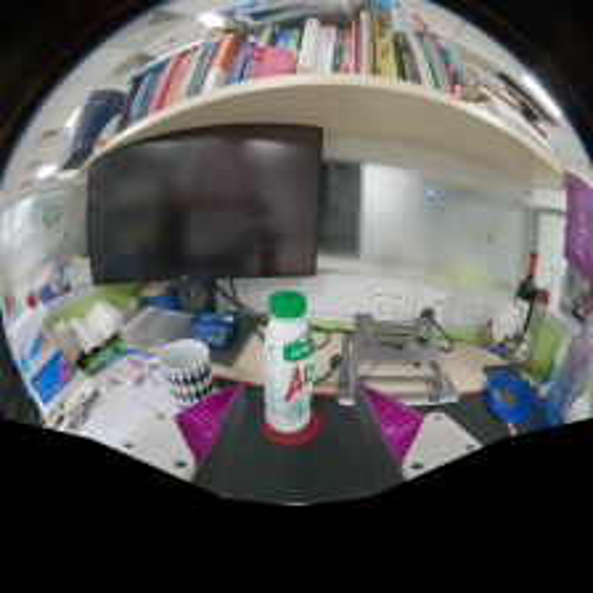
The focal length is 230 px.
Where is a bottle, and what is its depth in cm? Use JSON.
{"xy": [292, 369], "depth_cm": 25.6}
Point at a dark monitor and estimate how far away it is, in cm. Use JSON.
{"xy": [205, 202], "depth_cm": 40.4}
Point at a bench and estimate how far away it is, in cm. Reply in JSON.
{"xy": [451, 377], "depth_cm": 38.4}
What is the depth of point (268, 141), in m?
0.375
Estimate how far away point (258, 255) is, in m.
0.462
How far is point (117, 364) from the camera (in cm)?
34.4
